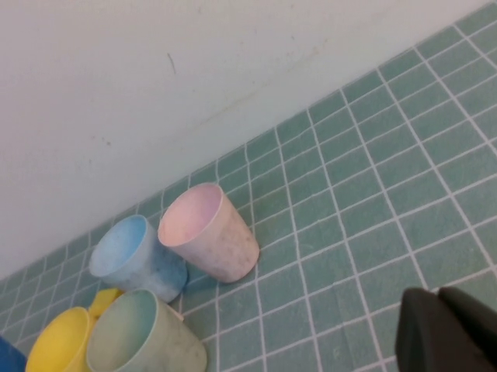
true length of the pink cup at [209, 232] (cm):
10
